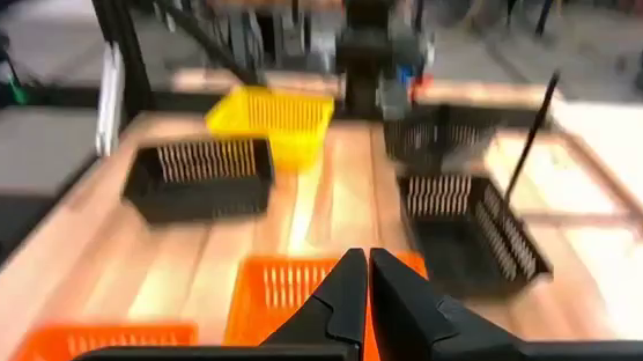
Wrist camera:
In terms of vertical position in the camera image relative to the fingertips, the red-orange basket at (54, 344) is further down.
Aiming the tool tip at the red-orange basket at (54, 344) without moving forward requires 21.2 cm to the left and 12.9 cm down.
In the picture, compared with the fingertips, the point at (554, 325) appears lower.
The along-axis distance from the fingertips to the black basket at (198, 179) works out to 36.9 cm.
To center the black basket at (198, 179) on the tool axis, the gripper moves 19.0 cm to the left and 8.1 cm down.
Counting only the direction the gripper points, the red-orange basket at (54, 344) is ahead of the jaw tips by 11.9 cm.
